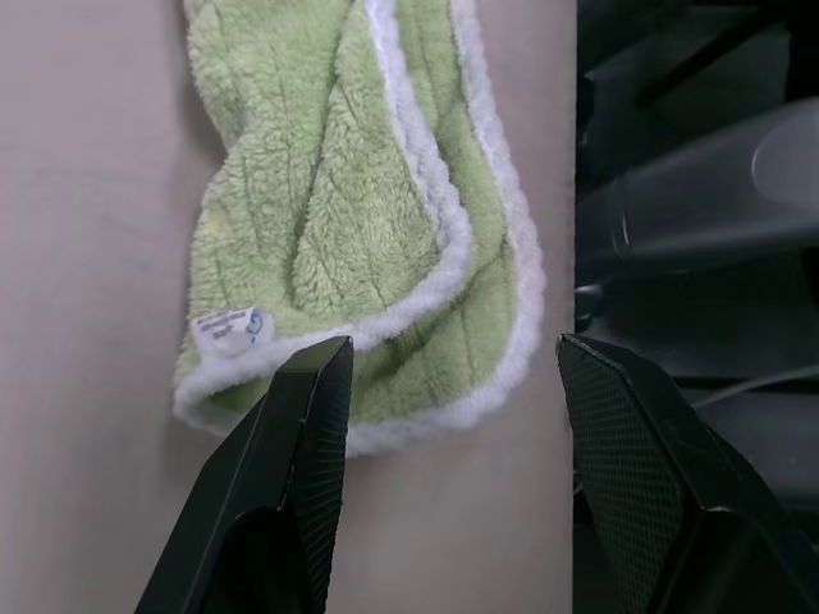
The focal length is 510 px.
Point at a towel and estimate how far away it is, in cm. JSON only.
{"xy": [365, 211], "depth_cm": 14.1}
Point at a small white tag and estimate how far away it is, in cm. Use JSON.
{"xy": [225, 333], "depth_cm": 13.0}
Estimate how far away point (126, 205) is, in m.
0.173
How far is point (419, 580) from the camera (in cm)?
15.2
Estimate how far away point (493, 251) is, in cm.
15.7
